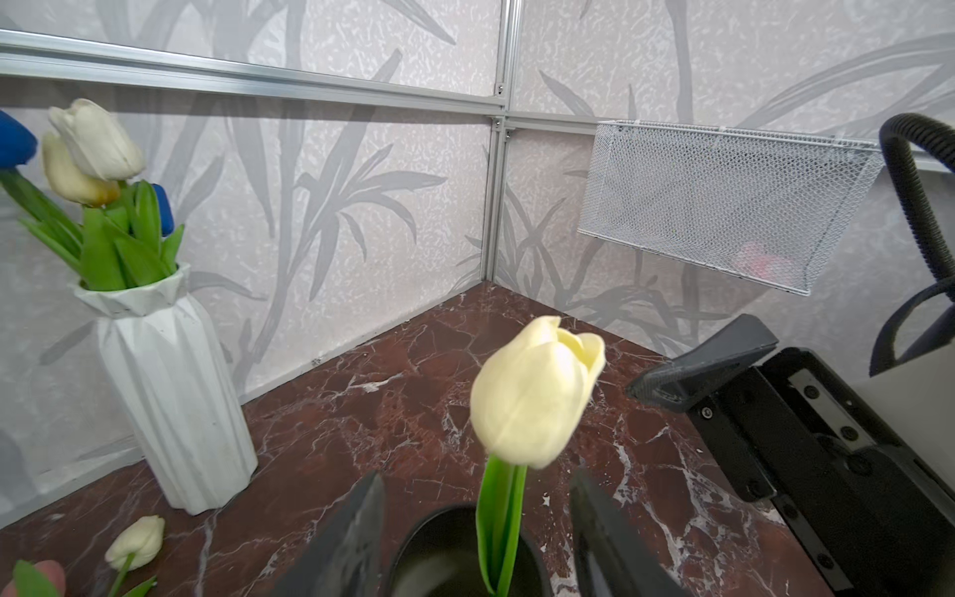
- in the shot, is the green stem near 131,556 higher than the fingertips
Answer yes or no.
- no
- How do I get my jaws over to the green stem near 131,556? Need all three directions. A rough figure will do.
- left 307 millimetres, down 240 millimetres, forward 112 millimetres
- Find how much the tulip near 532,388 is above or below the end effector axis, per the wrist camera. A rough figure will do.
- up 25 millimetres
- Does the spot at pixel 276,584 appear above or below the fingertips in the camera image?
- below
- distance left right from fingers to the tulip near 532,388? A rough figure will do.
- right 16 millimetres
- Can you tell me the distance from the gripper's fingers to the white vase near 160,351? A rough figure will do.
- 315 millimetres
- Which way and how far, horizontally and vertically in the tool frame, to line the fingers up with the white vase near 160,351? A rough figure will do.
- left 256 millimetres, down 72 millimetres
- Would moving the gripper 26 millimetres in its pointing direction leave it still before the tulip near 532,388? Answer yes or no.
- no
